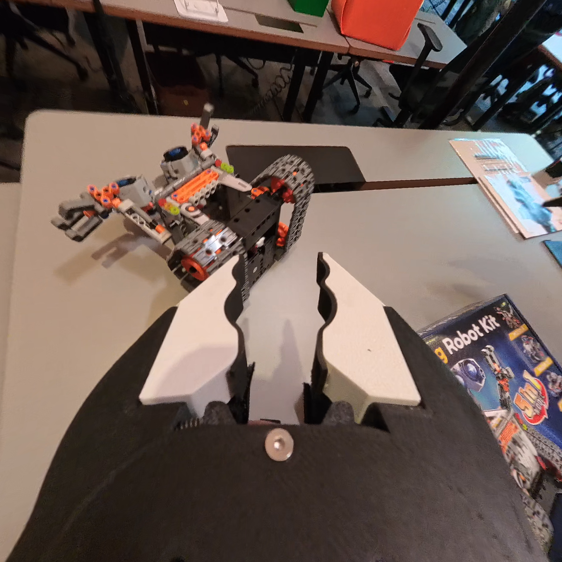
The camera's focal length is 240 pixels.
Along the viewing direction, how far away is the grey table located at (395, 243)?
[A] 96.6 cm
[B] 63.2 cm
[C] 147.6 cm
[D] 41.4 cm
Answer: D
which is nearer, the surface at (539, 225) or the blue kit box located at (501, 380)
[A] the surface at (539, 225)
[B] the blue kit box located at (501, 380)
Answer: B
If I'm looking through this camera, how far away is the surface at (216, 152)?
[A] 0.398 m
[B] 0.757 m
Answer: A
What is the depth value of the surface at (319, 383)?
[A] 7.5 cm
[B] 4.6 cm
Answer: A
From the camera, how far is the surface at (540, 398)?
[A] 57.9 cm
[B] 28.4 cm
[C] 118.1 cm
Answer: B
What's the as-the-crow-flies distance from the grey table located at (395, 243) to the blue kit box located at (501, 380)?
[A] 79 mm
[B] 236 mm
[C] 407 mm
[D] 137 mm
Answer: B
